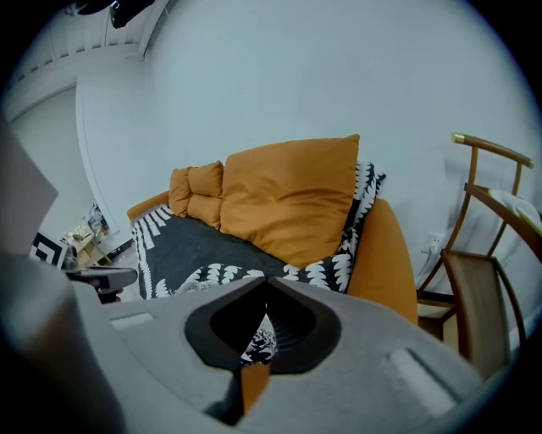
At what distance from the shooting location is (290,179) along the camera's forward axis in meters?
0.329

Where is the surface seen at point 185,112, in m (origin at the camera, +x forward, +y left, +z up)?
(0.675, 0.606, 0.731)

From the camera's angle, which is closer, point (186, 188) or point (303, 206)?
point (303, 206)

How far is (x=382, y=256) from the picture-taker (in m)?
0.176

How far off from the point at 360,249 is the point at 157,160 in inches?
83.29

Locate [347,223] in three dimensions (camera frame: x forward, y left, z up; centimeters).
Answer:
(34.3, -22.8, -2.6)

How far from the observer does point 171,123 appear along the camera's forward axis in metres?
0.826

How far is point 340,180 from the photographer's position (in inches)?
10.71

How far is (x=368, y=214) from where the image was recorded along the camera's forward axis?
0.304 metres

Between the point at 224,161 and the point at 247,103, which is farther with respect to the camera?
the point at 224,161

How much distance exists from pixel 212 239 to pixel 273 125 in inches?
20.76

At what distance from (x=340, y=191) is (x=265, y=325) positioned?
318 mm

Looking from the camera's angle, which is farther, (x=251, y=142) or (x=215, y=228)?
(x=215, y=228)

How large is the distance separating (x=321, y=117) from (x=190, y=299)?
51.6 centimetres

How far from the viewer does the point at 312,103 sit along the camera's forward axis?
1.112 feet

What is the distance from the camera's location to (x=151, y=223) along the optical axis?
78.6 cm

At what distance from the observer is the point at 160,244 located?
537 millimetres
